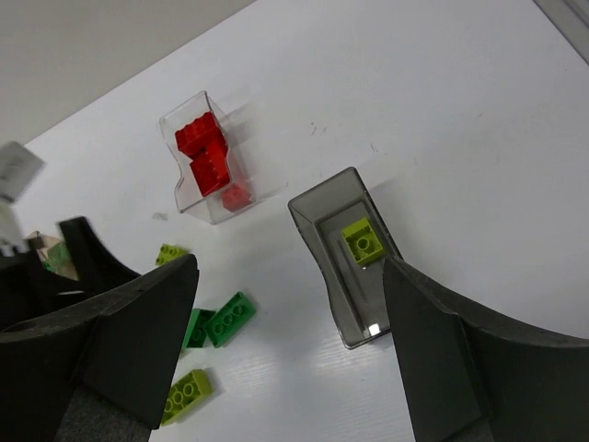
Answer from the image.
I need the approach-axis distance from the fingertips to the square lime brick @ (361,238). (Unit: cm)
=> Along the gripper's pointing direction, the square lime brick @ (361,238) lies ahead of the fingertips by 14.9 cm.
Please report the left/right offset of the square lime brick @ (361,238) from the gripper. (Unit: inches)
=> Taken left-right from the claw, the square lime brick @ (361,238) is located 2.6 in to the right.
